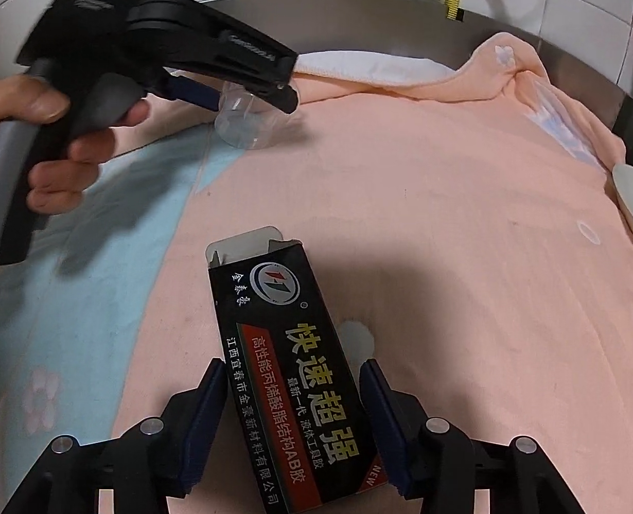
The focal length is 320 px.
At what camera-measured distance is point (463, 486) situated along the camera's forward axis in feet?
0.160

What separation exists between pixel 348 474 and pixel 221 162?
214 millimetres

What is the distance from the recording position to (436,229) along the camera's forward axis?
0.590 feet

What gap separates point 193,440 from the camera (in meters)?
0.067

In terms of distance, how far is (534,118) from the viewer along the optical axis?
0.324 metres

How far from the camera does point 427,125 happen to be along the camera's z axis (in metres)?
0.258

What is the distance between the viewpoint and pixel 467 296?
151 mm

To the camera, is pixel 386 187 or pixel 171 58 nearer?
pixel 171 58

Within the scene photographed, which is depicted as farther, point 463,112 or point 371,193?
point 463,112

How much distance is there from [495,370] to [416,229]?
91 mm

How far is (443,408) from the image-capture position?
4.56 inches

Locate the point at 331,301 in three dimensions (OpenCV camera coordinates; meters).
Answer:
(0.007, 0.021, 0.149)

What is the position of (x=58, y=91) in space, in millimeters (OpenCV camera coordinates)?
(-111, -78, 91)

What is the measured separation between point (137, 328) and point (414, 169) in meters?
0.205

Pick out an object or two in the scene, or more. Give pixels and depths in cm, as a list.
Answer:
- peach towel (473, 225): 18.3 cm
- black box (293, 390): 10.7 cm

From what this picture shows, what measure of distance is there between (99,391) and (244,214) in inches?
5.04

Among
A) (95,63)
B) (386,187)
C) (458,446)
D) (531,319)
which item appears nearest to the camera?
(458,446)

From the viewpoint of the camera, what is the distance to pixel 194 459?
6.4cm
